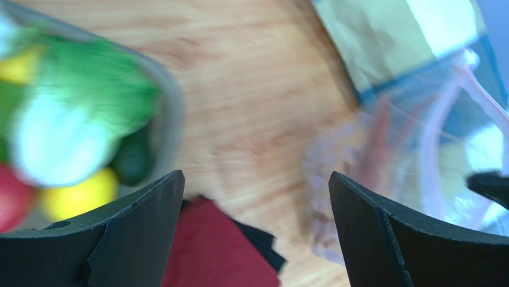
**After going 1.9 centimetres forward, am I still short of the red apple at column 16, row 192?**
yes

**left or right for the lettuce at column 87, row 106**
left

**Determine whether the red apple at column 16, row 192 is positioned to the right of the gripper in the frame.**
no

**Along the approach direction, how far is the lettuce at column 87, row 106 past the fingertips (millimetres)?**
122 millimetres

